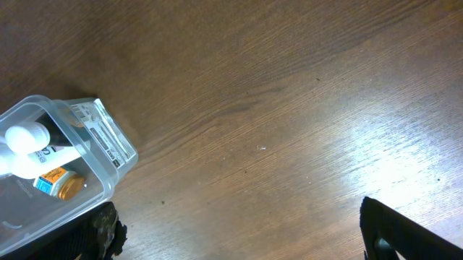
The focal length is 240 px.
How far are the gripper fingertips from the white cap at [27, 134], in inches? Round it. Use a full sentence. The distance separating the white cap at [27, 134] from the fingertips is 9 in.
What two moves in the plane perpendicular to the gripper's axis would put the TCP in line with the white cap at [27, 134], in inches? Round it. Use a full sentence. To center the white cap at [27, 134] on the tool axis, the gripper moves 8 in to the left and 1 in down.
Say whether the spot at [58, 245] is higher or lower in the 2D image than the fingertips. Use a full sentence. The spot at [58, 245] is lower in the 2D image.
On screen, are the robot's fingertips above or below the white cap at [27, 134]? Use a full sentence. In the photo, the robot's fingertips are below the white cap at [27, 134].
